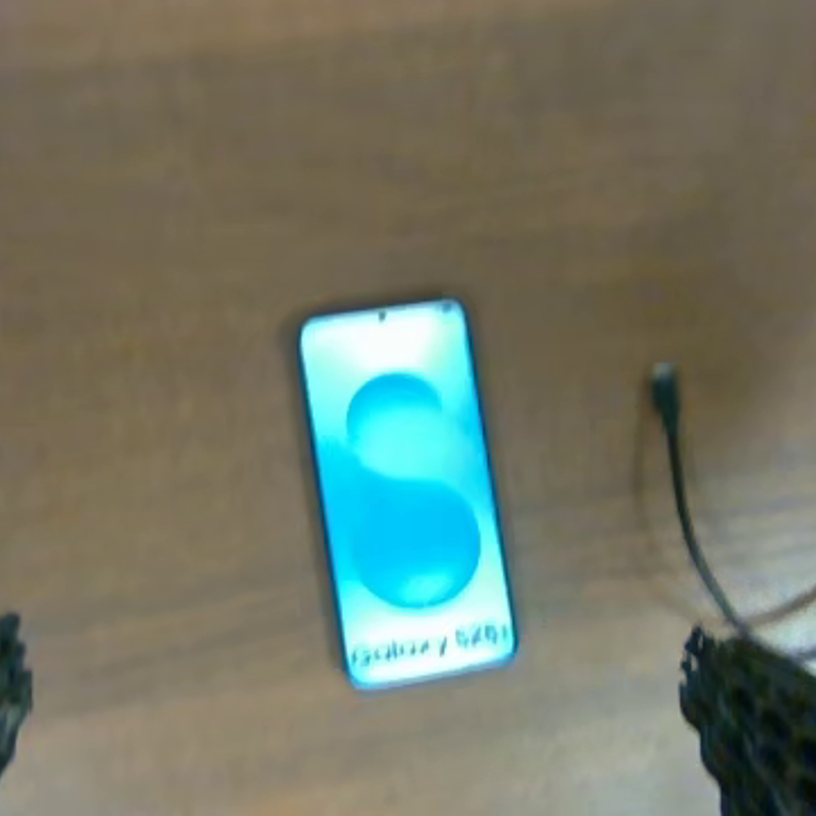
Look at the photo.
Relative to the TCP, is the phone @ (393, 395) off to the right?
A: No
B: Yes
B
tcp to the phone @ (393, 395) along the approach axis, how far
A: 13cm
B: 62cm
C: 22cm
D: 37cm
C
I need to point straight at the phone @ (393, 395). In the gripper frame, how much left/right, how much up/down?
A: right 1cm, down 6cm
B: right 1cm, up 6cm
A
